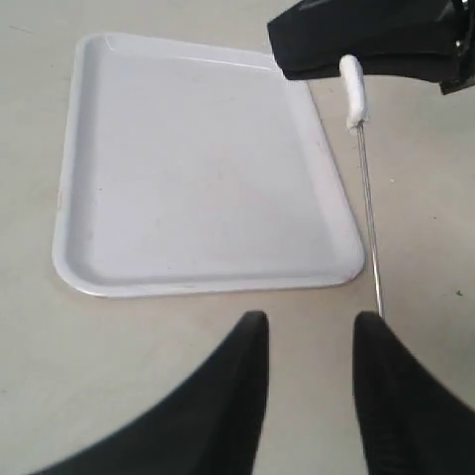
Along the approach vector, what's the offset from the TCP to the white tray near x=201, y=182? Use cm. Roughly 23.5 cm.
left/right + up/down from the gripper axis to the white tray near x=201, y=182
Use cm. 7.9 cm left, 2.9 cm down.
